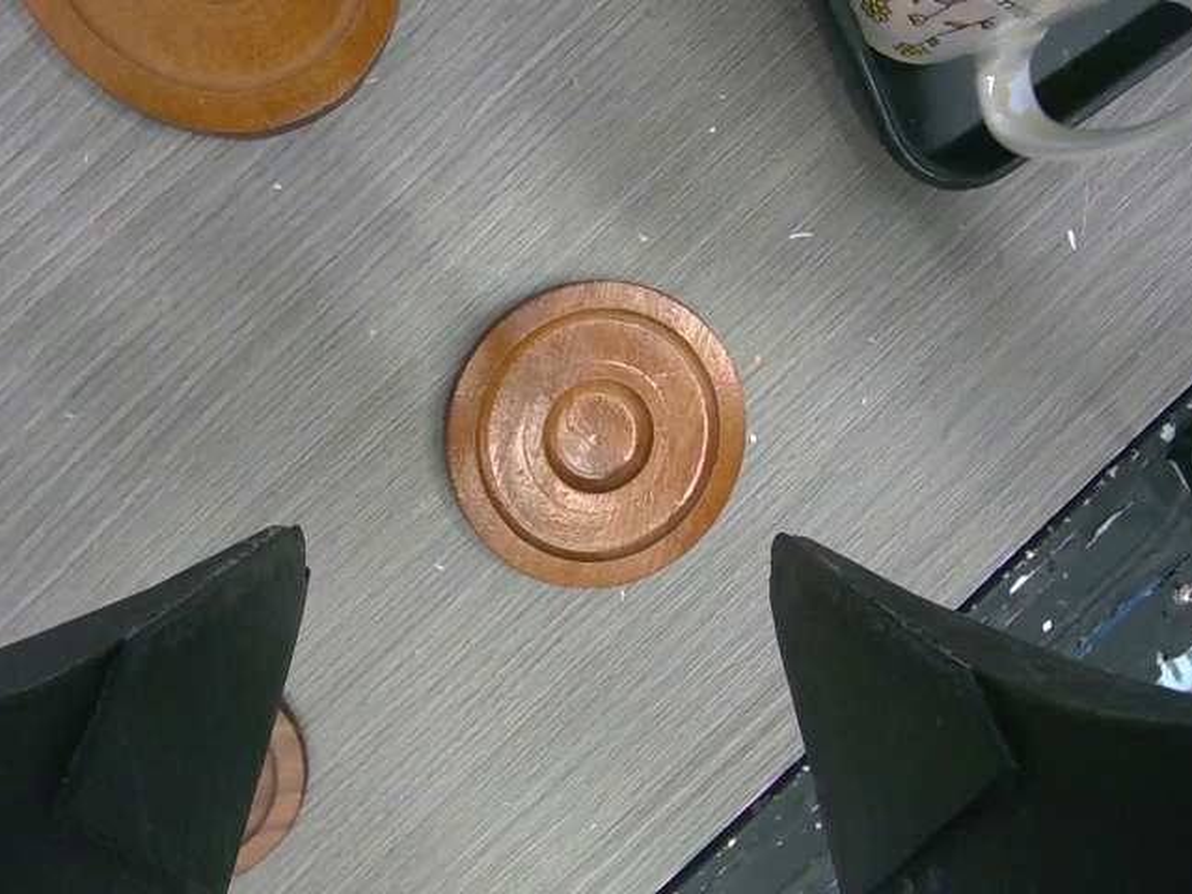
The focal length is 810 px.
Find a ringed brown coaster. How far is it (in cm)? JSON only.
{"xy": [596, 427], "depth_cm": 28.6}
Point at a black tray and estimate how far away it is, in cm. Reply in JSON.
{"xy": [1105, 47], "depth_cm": 30.8}
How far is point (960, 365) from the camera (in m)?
0.326
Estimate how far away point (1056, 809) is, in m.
0.066
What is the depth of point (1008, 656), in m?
0.087
